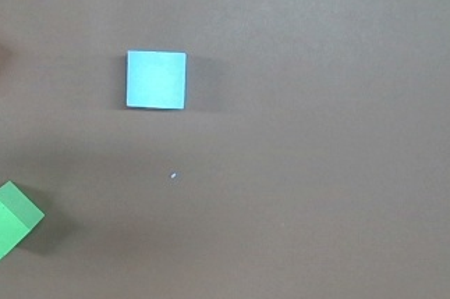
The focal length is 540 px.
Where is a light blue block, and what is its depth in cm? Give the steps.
Location: (156, 73)
Opposite edges: (127, 79), (184, 81)
Size in pixels = √((184 − 127)² + (81 − 79)²) = 57 px
Physical size ≈ 6.0 cm
Depth = focal length × physical size / size in pixels = 540 × 6.0 / 57 = 56.8 cm
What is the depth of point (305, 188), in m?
0.65
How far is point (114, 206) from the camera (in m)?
0.66
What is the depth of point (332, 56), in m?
0.62
